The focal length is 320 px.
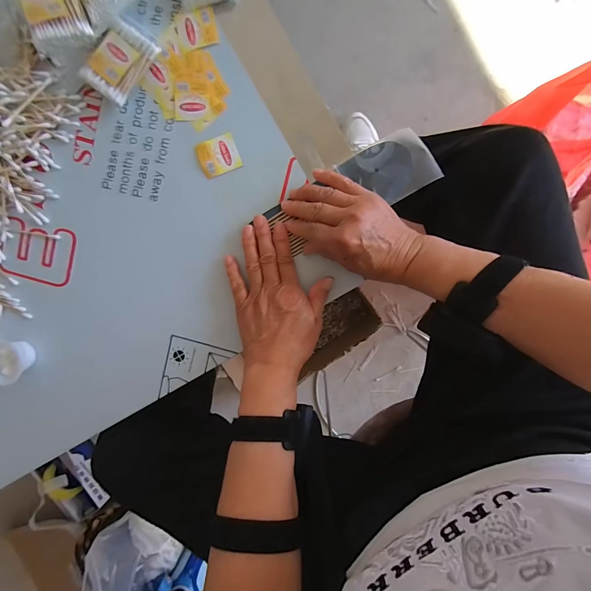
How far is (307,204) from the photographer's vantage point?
1.066 feet

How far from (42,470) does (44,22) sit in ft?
3.06

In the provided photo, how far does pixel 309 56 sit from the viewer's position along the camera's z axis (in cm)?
73.5

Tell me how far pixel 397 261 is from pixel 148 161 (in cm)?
29.7

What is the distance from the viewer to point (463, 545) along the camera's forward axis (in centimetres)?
16.0

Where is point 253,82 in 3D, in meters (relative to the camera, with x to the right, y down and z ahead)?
(-0.046, -0.232, 0.344)

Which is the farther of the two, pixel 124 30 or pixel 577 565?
pixel 124 30

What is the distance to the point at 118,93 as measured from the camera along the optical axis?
1.105ft

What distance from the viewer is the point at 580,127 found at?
0.53m

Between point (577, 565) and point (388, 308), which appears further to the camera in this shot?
point (388, 308)

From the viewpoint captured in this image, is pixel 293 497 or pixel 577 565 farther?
pixel 293 497

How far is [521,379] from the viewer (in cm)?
28.3

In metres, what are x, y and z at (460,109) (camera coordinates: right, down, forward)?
(0.386, -0.435, 0.740)

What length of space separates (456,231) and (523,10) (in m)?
0.78

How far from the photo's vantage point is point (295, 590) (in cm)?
25.0

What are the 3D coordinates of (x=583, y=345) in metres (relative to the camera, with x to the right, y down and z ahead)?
(0.196, 0.034, 0.215)

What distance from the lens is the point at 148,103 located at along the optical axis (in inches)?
13.93

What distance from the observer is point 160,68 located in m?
0.35

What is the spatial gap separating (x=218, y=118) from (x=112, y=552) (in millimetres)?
849

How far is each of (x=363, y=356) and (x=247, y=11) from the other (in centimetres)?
70.7

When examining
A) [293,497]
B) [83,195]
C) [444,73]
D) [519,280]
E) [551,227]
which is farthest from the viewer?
[444,73]

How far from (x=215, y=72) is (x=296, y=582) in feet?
1.61

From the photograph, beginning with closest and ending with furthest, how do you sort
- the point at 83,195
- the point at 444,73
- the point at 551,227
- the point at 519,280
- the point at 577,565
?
the point at 577,565 → the point at 519,280 → the point at 551,227 → the point at 83,195 → the point at 444,73
